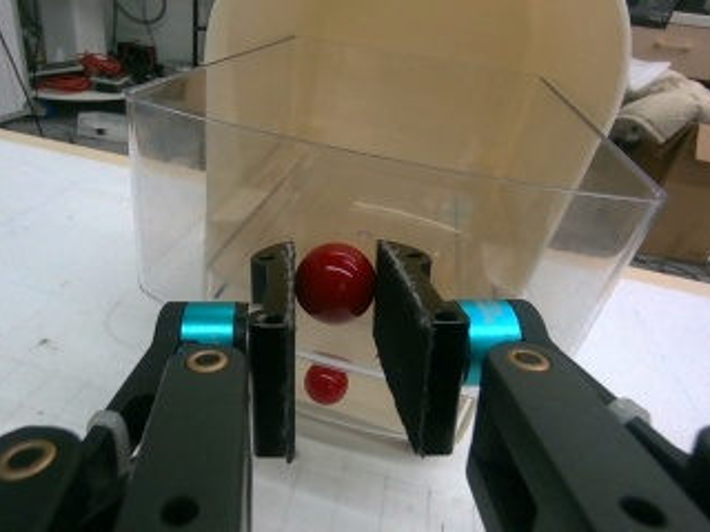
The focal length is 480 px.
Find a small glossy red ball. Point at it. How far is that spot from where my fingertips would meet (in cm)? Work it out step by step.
Where the fingertips would meet: pixel (323, 293), depth ≈ 11.2 cm
Small glossy red ball: pixel (336, 271), depth ≈ 9.9 cm
Ahead = object depth − fingertip depth = 9.9 − 11.2 = -1.3 cm
Right of the fingertips ≈ 0.1 cm
Down from the fingertips ≈ -0.5 cm
Distance = √(ahead² + right² + down²) = √((-1.3)² + 0.1² + (-0.5)²) = 1.4 cm
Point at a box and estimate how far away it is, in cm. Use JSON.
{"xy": [702, 165], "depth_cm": 159.1}
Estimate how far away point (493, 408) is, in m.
0.066
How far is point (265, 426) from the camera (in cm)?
8.1
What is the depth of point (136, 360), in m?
0.263
